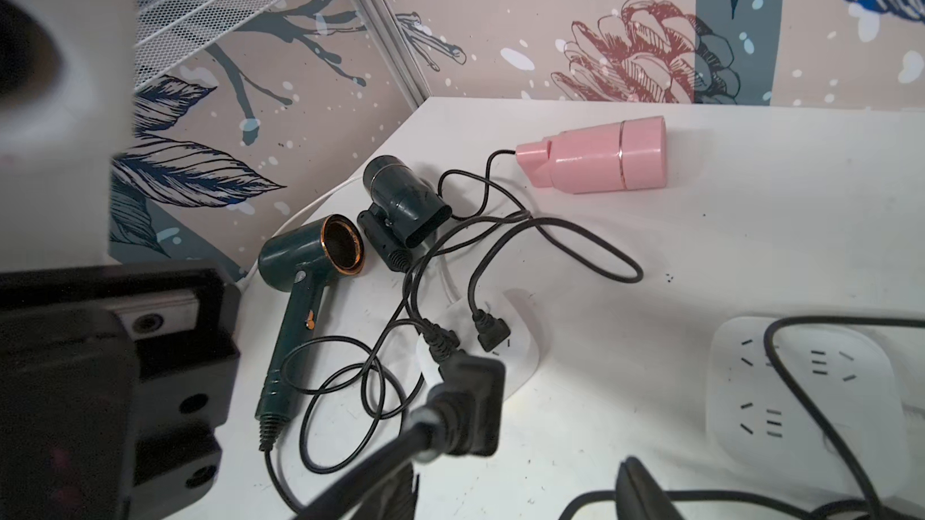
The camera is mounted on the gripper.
Input: how far is the hand from the white power strip @ (762, 425) at the finger tips
Report lengths in millimeters. Leave out the unit.
Output: 209
Input: What side-to-side motion aligns the claw with the black plug @ (492, 328) in millimeters?
Output: left 21
Input: lateral delta fingertips to the pink blow dryer @ (606, 157)
Report lengths in millimeters.
Output: right 91
Input: What is the depth value of the black plug @ (492, 328) in millimeters? Leave out the unit.
Output: 321
Input: How far in front of the tool tip does the pink blow dryer @ (606, 157) sit along the gripper's pointing direction, ignoring sideways offset in millimeters? Leave out the unit.
Output: 332
